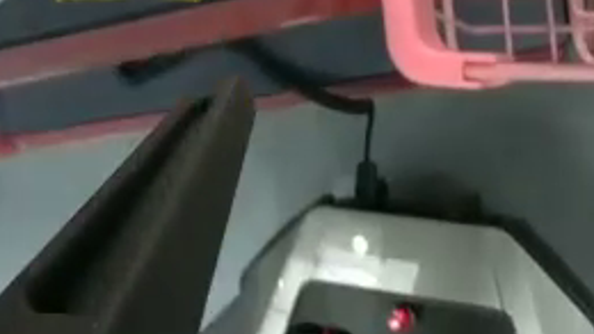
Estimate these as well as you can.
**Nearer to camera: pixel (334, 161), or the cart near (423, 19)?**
cart near (423, 19)

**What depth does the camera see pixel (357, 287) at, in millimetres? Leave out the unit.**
929

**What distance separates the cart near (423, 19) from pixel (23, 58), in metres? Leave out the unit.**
0.496

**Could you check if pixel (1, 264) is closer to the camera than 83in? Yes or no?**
Yes.

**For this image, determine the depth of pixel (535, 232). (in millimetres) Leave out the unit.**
1008

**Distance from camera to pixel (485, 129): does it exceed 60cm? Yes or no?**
Yes.

